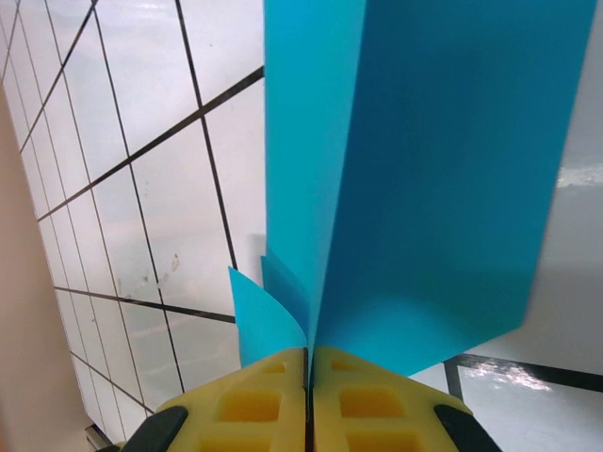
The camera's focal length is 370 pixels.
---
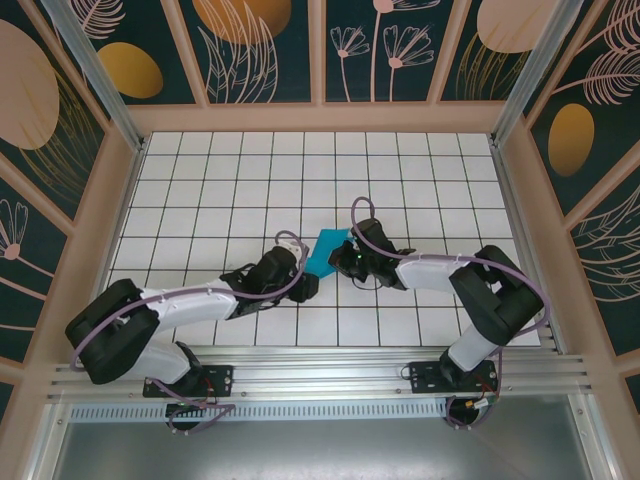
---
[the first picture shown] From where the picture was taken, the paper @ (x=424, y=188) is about 9.5 cm away.
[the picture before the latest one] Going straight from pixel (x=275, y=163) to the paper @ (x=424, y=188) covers 6.2 cm.
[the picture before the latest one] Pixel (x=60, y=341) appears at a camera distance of 58.1 cm.
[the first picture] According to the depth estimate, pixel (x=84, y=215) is 34.9 cm from the camera.
